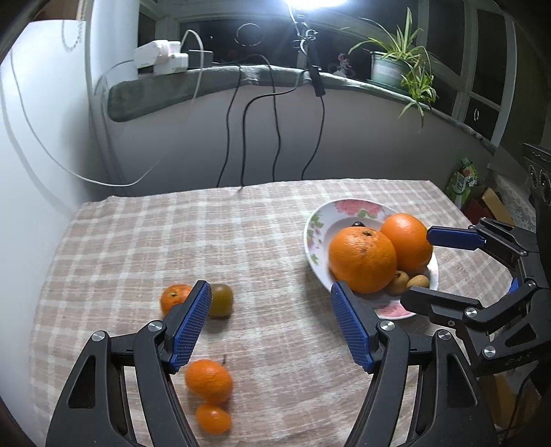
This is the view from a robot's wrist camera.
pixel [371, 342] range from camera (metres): 0.07
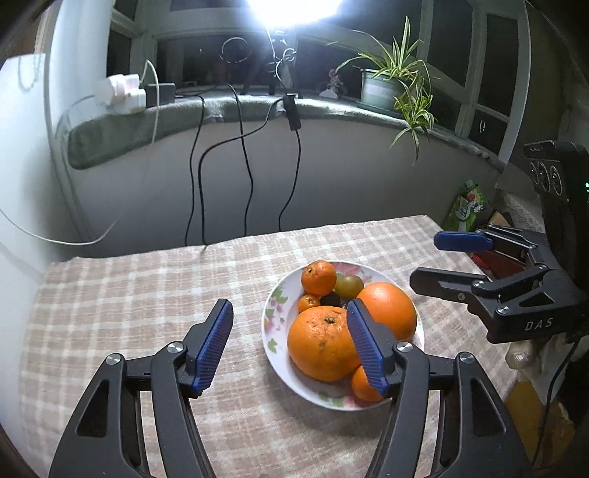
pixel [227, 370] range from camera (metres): 0.19
